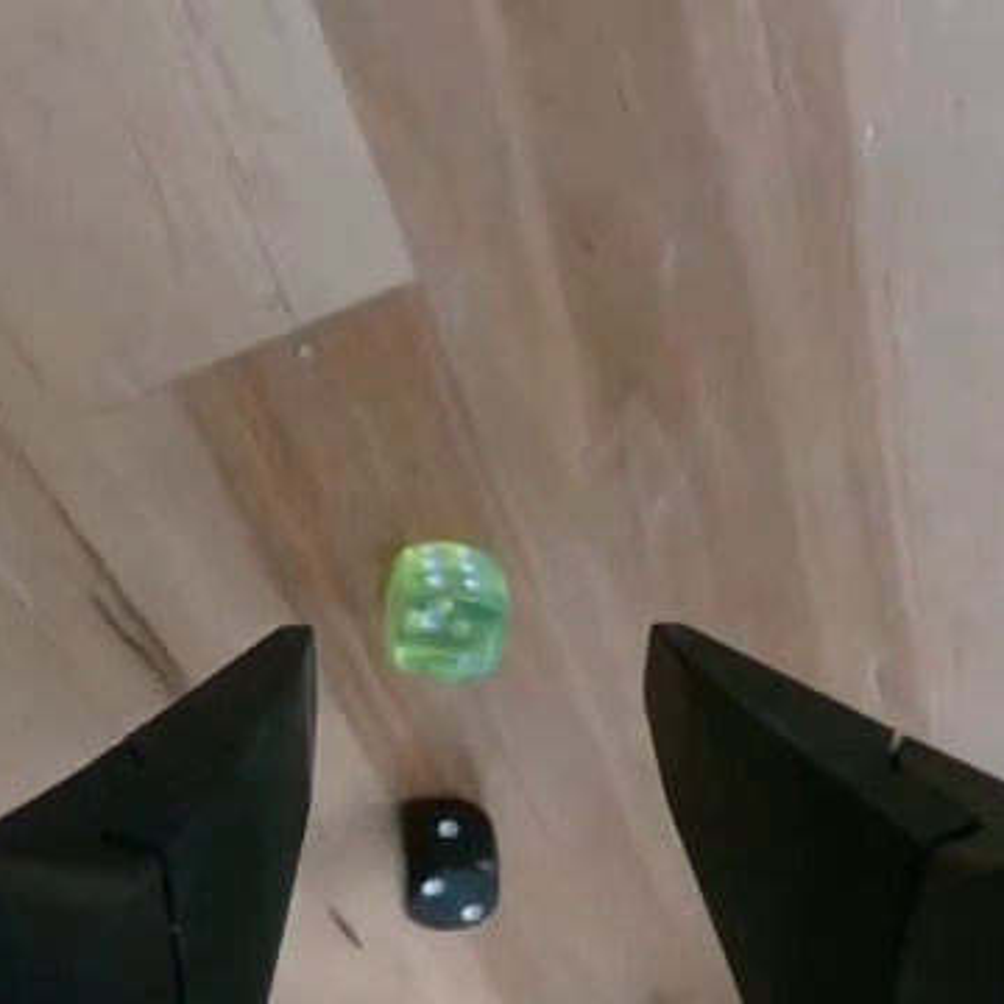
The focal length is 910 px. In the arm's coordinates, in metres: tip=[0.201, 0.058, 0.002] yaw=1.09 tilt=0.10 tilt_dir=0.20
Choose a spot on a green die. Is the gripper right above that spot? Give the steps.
Green die: at (444, 612)
Spot straight below the gripper: (485, 608)
Error right in the picture ≈ -0.005 m
Error up in the picture ≈ -0.001 m
Picture right, in the arm's axes = (cos(yaw), sin(yaw)) = (cos(1.09), sin(1.09)) = (0.462, 0.887)
Picture up, in the arm's axes = (-sin(yaw), cos(yaw)) = (-0.887, 0.462)
Move = error right · picture right + error up · picture up = -0.005 · (0.462, 0.887) + (-0.001) · (-0.887, 0.462) = (-0.001, -0.005) m
Target = tip + move = (0.201, 0.058) + (-0.001, -0.005) = (0.200, 0.053) m
Length of the move = √((-0.001)² + (-0.005)²) = 0.005 m
Lined up (within 0.02 m)? 0.005 < 0.02, so yes
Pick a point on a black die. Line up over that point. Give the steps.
Black die: at (447, 863)
Spot straight below the gripper: (485, 608)
Error right in the picture ≈ -0.003 m
Error up in the picture ≈ -0.043 m
Picture right, in the arm's axes = (cos(yaw), sin(yaw)) = (cos(1.09), sin(1.09)) = (0.462, 0.887)
Picture up, in the arm's axes = (-sin(yaw), cos(yaw)) = (-0.887, 0.462)
Move = error right · picture right + error up · picture up = -0.003 · (0.462, 0.887) + (-0.043) · (-0.887, 0.462) = (0.037, -0.023) m
Target = tip + move = (0.201, 0.058) + (0.037, -0.023) = (0.238, 0.035) m
Length of the move = √(0.037² + (-0.023)²) = 0.044 m
Lined up before the move (within 0.02 m)? 0.044 ≥ 0.02, so no
